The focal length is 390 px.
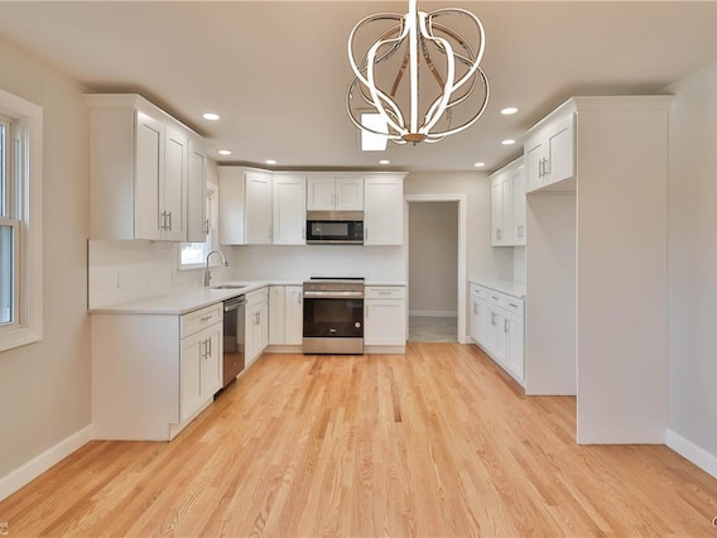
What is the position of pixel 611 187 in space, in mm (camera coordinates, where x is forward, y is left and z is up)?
(2682, -1747, 563)

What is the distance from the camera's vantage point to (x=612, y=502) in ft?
6.77

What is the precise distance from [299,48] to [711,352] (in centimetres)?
305

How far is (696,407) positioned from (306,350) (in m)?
3.73

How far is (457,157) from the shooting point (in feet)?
15.1

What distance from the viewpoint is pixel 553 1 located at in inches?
70.4

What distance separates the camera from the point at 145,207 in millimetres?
2800

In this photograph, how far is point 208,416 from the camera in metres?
3.10

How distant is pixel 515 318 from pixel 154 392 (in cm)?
324

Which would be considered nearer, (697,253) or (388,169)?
(697,253)

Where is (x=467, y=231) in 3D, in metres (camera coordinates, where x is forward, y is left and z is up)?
(5.51, -1.56, 0.53)

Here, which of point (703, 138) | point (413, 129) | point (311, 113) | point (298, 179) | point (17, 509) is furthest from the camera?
point (298, 179)

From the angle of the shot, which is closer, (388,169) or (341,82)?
(341,82)

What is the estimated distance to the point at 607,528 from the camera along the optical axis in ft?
6.10

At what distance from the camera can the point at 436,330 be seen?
260 inches

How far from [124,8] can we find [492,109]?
8.30 ft

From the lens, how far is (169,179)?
3.11 m

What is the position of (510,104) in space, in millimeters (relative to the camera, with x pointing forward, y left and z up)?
(2988, -1174, 1272)

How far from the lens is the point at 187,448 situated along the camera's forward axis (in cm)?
257

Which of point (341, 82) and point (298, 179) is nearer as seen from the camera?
point (341, 82)

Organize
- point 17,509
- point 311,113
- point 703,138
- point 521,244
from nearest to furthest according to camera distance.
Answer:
point 17,509 < point 703,138 < point 311,113 < point 521,244

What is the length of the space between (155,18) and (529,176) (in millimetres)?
3063

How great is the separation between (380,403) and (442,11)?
292 cm
